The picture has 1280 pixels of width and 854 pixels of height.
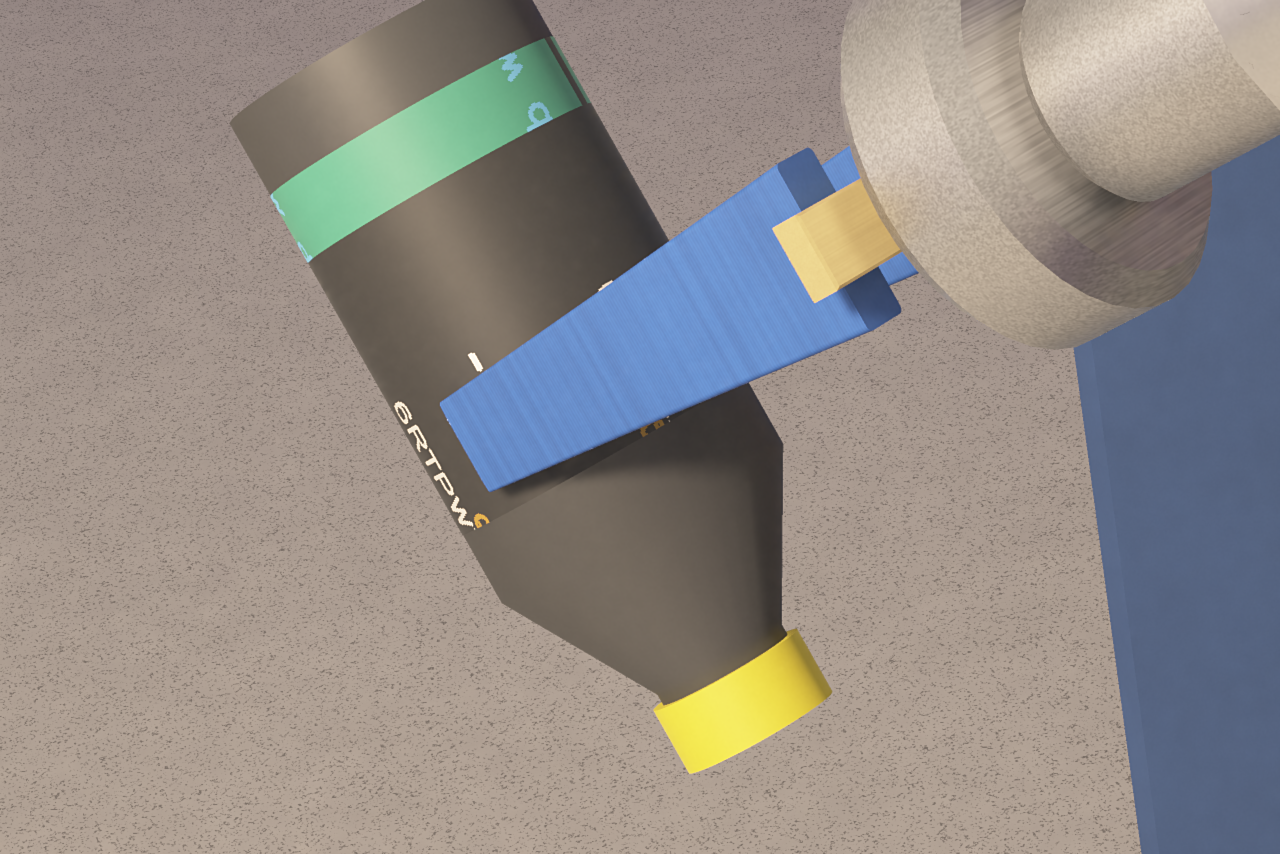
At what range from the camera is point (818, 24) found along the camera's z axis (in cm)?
376.9

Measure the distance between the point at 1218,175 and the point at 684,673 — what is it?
839 mm

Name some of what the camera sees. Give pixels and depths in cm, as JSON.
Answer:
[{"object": "bottle", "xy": [470, 260], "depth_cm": 78.9}]

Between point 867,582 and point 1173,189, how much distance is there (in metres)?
2.154

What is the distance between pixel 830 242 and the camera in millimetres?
721

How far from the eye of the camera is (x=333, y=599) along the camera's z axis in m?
2.981

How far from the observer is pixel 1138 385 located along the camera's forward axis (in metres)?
1.635

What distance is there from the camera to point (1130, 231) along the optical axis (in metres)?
0.734

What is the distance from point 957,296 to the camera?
2.394ft

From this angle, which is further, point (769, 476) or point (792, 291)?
point (769, 476)

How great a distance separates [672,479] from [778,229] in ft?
0.273

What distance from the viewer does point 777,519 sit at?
2.662 feet

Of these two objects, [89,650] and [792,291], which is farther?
[89,650]

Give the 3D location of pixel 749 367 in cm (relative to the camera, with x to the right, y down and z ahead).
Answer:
(1.8, -1.0, 74.6)

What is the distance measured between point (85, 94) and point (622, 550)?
3.164 meters

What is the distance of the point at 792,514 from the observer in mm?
2983

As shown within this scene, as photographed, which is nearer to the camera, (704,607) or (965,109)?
(965,109)

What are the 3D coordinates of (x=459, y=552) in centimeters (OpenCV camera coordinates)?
(-12.0, 8.3, 301.2)
